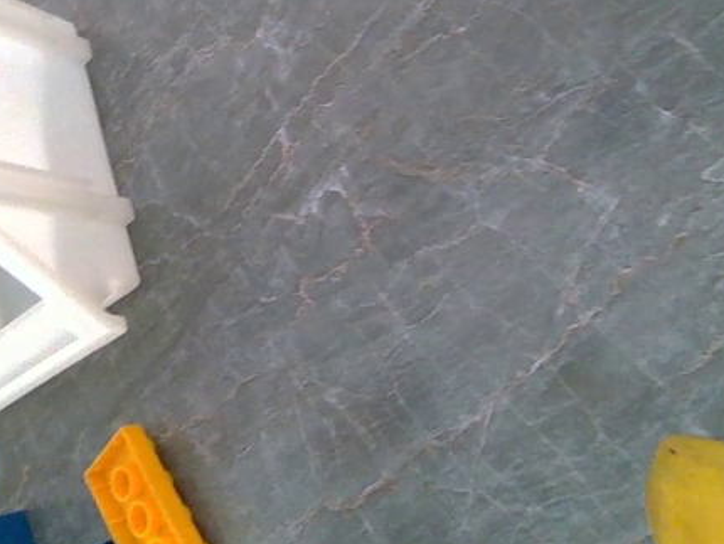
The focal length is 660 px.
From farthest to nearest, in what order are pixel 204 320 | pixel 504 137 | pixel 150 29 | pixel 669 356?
pixel 150 29
pixel 204 320
pixel 504 137
pixel 669 356

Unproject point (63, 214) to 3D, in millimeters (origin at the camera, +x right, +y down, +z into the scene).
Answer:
(-116, -22, 245)

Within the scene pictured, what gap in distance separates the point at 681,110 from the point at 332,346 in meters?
0.13

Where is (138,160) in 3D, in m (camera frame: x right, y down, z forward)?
(-0.100, -0.049, 0.285)

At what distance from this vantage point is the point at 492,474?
196mm

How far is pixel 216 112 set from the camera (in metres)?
0.26

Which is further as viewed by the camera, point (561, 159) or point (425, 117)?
point (425, 117)

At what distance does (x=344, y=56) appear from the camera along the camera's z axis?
0.23m

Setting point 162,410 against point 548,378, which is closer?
point 548,378

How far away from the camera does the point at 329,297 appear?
0.748 ft

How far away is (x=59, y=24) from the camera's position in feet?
0.95

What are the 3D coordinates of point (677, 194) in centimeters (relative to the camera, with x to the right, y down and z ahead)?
(8.1, -2.0, 17.4)

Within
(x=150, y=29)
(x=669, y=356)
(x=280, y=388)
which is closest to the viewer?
(x=669, y=356)

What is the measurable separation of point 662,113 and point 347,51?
10.6 centimetres

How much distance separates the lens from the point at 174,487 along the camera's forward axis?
0.26 m

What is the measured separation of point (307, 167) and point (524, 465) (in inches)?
4.75

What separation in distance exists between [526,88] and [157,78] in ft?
0.55

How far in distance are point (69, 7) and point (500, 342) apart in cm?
27.8

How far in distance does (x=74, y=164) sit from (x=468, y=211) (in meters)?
0.17

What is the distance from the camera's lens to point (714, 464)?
85mm

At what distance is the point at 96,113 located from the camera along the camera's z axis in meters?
0.30

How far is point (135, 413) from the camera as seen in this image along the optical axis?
10.85 inches
